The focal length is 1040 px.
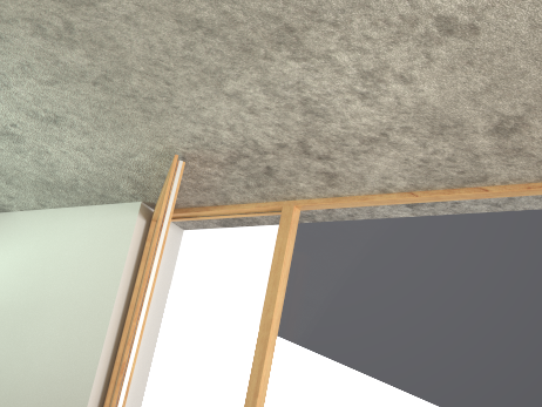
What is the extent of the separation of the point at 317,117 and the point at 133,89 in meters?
0.89

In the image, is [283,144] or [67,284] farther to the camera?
[67,284]

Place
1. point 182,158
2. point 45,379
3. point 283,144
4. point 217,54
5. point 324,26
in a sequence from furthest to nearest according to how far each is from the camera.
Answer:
1. point 45,379
2. point 182,158
3. point 283,144
4. point 217,54
5. point 324,26

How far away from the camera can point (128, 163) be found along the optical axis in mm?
5758

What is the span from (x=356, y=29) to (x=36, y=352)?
3132 millimetres

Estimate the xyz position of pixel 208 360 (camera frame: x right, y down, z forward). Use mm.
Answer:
(-1316, 3274, 22412)

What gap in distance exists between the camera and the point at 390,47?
4140mm

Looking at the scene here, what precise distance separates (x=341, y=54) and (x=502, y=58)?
0.66 m

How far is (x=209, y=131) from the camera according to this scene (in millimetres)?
5190

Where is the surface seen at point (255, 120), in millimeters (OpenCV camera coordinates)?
(-76, -399, 4975)

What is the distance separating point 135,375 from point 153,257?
44.9 inches

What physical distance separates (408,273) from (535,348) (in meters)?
0.77

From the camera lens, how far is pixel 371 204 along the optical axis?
5.54 meters

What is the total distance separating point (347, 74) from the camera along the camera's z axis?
4403mm

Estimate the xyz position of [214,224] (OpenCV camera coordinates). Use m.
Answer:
(-0.35, 0.12, 6.40)

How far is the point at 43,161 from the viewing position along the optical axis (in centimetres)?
596

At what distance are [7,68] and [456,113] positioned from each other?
213 cm

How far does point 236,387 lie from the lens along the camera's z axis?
2281 centimetres

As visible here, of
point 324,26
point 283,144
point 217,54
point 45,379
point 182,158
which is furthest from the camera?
point 45,379

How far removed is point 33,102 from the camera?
5254mm

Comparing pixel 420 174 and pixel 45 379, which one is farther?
pixel 45 379

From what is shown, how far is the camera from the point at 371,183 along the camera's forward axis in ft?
17.7

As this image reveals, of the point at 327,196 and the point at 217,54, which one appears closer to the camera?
the point at 217,54
